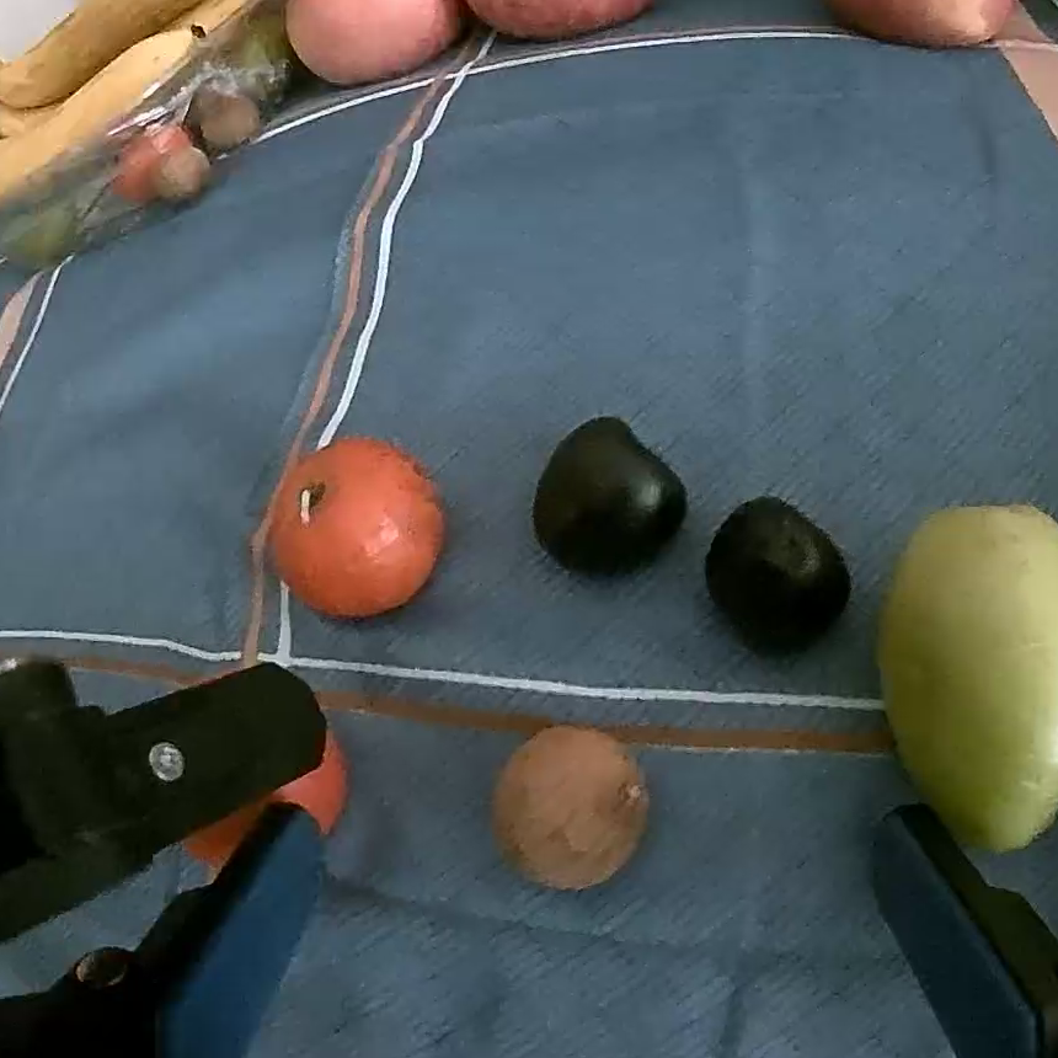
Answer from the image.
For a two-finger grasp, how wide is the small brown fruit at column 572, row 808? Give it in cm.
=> 2.4 centimeters
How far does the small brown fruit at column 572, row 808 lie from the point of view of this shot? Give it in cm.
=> 11.1 centimeters
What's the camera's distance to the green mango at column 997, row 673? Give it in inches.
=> 3.6 inches
